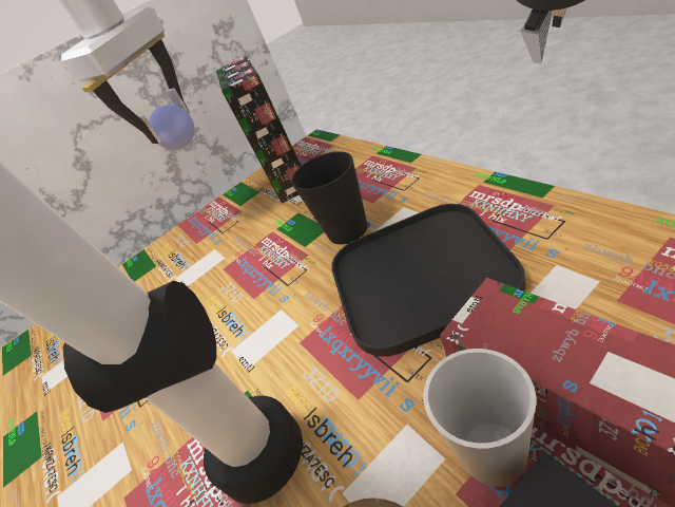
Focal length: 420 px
Operator: the depth at the tray at [418, 277], in cm?
Robot: around 47.4 centimeters
Operator: The spot at [564, 348] — depth, in cm?
Robot: around 28.7 centimeters
Operator: Relative to the camera, is the spot at [263, 429] farther off than the ball at [172, 127]? Write 1 for yes and 0 for no.
Robot: 0
Operator: Distance of the cup at [334, 196] from the lens, in cm?
Robot: around 51.1 centimeters
